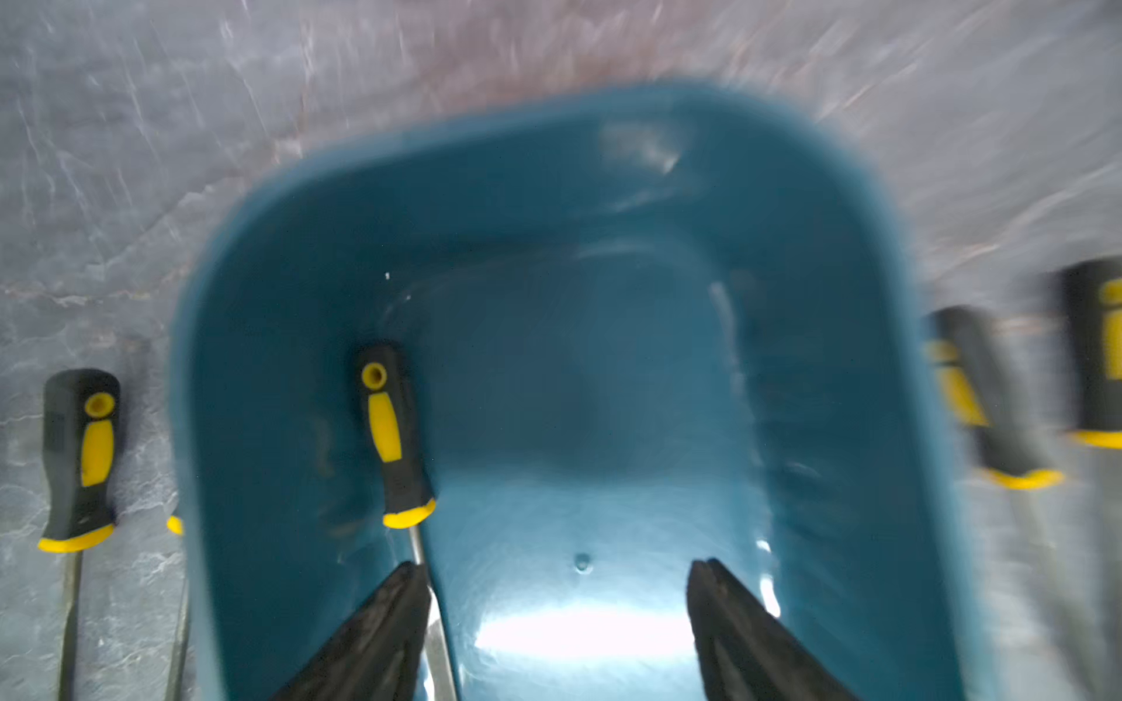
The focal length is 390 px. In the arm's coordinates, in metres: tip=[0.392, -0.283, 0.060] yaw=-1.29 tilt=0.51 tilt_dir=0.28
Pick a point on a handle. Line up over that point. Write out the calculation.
Handle: pixel (380, 368)
Spot straight below the gripper: (557, 505)
Offset right in the image ≈ -0.060 m
Offset up in the image ≈ 0.048 m
Image right, in the arm's axes = (cos(yaw), sin(yaw)) = (cos(-1.29), sin(-1.29)) = (0.277, -0.961)
Image up, in the arm's axes = (-sin(yaw), cos(yaw)) = (0.961, 0.277)
Move = offset right * image right + offset up * image up = -0.060 * (0.277, -0.961) + 0.048 * (0.961, 0.277) = (0.030, 0.071) m
New position = tip + move = (0.392, -0.283) + (0.030, 0.071) = (0.422, -0.212) m
Distance to move = sqrt(0.030^2 + 0.071^2) = 0.077 m
Lined up before moving (within 0.02 m)? 0.077 >= 0.02, so no
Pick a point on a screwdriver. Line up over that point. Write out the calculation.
Screwdriver: pixel (979, 390)
Spot straight below the gripper: (557, 505)
Offset right in the image ≈ 0.143 m
Offset up in the image ≈ 0.040 m
Image right, in the arm's axes = (cos(yaw), sin(yaw)) = (cos(-1.29), sin(-1.29)) = (0.277, -0.961)
Image up, in the arm's axes = (-sin(yaw), cos(yaw)) = (0.961, 0.277)
Move = offset right * image right + offset up * image up = 0.143 * (0.277, -0.961) + 0.040 * (0.961, 0.277) = (0.078, -0.126) m
New position = tip + move = (0.392, -0.283) + (0.078, -0.126) = (0.470, -0.409) m
Distance to move = sqrt(0.078^2 + (-0.126)^2) = 0.148 m
Lined up before moving (within 0.02 m)? 0.148 >= 0.02, so no
